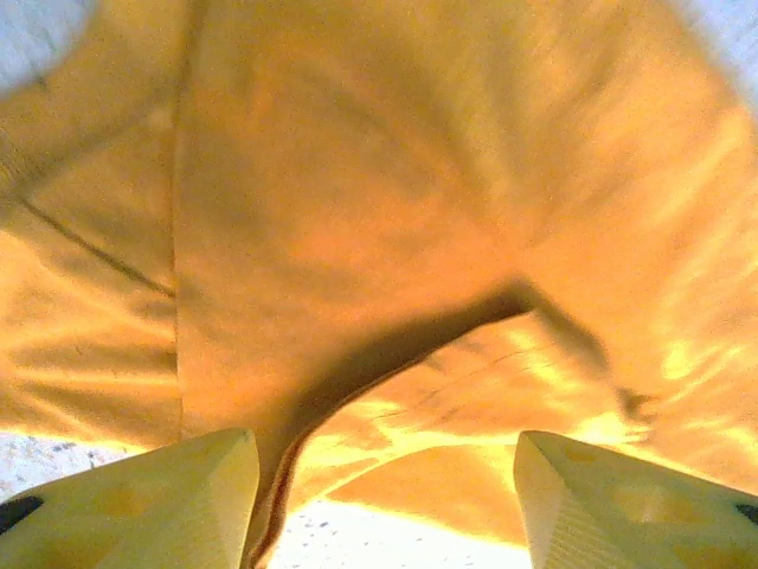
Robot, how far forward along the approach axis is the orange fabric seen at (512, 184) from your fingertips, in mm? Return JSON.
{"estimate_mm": 90}
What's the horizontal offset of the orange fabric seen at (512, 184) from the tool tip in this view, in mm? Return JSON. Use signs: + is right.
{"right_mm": 43}
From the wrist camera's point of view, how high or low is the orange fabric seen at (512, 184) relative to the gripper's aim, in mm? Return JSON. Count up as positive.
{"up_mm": 31}
